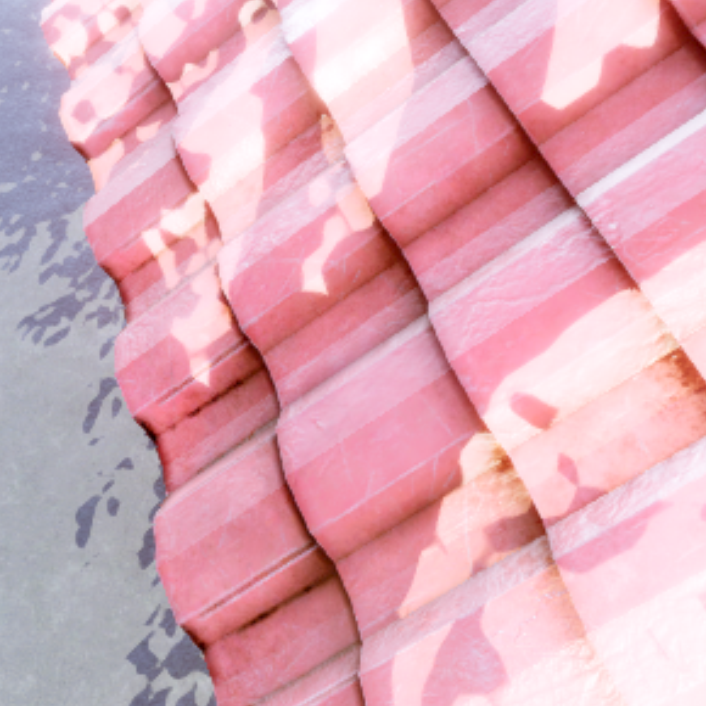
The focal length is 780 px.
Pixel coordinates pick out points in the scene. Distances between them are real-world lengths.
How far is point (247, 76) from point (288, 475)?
3.94ft

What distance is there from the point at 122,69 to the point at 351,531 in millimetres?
1807

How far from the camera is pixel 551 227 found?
5.41ft

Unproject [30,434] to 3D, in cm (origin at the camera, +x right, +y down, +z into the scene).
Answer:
(-224, 52, 573)

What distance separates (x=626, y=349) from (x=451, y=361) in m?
0.35

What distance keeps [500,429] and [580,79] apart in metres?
0.79

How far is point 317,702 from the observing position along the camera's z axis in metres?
1.69

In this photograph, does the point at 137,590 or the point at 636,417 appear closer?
the point at 636,417

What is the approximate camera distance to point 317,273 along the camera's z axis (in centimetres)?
194

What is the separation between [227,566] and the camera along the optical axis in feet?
6.16

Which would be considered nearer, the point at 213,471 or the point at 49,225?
the point at 213,471

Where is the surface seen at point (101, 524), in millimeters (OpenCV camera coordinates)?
(-1637, 1075, 5439)

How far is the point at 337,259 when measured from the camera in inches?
75.6

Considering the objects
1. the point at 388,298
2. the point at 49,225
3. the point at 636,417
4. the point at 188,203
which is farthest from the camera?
the point at 49,225

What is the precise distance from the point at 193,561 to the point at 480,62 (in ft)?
4.43

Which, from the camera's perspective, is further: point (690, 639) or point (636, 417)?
point (636, 417)

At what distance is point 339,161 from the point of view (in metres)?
2.01

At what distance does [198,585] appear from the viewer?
191cm

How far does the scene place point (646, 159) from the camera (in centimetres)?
153

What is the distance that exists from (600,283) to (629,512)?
1.40ft

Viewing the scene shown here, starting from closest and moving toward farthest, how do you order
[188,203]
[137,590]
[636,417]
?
[636,417]
[188,203]
[137,590]

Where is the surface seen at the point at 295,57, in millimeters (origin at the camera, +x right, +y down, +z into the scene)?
(-160, -846, 2123)

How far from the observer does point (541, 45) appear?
1.68 m
